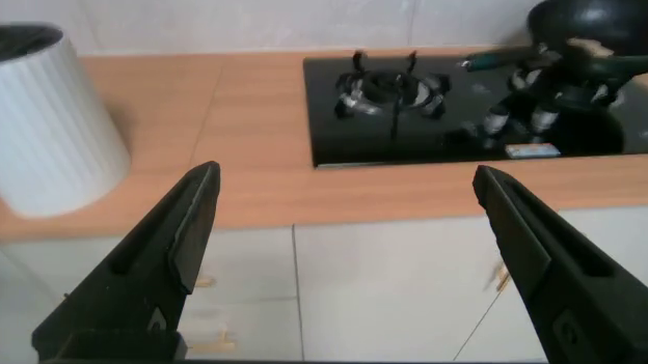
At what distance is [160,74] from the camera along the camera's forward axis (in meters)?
0.672

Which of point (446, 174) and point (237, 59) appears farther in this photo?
point (237, 59)

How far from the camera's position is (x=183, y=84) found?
25.19 inches

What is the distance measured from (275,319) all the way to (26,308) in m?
0.405

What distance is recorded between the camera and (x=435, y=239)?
0.490 m

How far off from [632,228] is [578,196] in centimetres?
12.0

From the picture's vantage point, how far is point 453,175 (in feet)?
1.538

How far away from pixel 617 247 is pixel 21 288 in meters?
0.894

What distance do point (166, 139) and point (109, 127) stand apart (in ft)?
0.244

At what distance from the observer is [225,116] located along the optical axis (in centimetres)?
54.9

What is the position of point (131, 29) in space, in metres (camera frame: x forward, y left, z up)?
(0.746, 0.428, 0.340)

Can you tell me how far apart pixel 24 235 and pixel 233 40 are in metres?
0.576

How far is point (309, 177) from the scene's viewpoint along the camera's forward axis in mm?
451

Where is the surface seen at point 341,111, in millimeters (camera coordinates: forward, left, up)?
(564, -28, 117)

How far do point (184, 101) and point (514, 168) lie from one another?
1.781ft

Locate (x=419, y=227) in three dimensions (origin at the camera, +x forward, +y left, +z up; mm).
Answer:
(465, -131, -63)

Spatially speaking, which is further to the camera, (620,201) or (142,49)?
(142,49)

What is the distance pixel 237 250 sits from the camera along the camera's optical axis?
1.534ft

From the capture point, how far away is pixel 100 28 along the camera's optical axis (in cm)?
74.0

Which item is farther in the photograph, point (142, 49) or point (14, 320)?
point (142, 49)

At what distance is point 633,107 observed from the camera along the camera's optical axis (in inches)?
23.73
